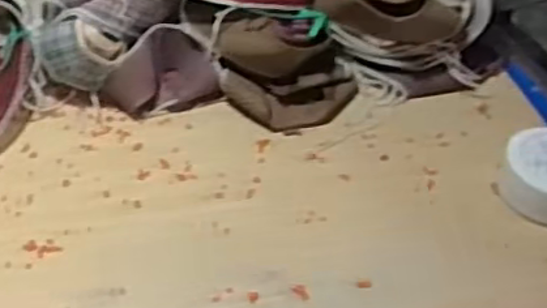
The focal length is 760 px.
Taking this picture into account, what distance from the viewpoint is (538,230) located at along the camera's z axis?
3.006ft

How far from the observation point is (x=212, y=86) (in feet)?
3.263

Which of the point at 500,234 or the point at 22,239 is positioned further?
the point at 500,234

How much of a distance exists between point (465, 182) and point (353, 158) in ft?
0.428

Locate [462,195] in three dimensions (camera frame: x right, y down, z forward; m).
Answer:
(0.216, 0.046, 0.944)

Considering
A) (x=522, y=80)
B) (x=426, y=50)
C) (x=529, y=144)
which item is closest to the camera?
(x=529, y=144)

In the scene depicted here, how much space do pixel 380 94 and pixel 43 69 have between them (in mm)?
447

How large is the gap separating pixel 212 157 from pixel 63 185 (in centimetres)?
18.4

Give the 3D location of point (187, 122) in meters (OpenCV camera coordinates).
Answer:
(-0.111, -0.041, 0.980)

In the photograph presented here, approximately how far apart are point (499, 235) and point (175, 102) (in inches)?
16.28

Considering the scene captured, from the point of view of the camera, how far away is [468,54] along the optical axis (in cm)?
108.4

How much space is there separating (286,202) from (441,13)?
295 mm

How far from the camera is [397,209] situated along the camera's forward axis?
91.1cm

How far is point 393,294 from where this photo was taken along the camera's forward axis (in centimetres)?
82.7

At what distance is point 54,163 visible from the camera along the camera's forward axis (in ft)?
2.991

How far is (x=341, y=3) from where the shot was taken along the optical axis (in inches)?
40.10

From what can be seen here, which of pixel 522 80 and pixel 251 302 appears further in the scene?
pixel 522 80

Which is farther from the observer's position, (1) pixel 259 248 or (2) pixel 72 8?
(2) pixel 72 8

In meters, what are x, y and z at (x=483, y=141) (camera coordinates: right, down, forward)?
(0.254, -0.017, 0.995)

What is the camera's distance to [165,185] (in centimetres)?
90.2

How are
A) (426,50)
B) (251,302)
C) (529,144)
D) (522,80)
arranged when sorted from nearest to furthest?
(251,302)
(529,144)
(426,50)
(522,80)

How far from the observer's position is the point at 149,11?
985 mm

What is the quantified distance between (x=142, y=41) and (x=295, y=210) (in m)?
0.294
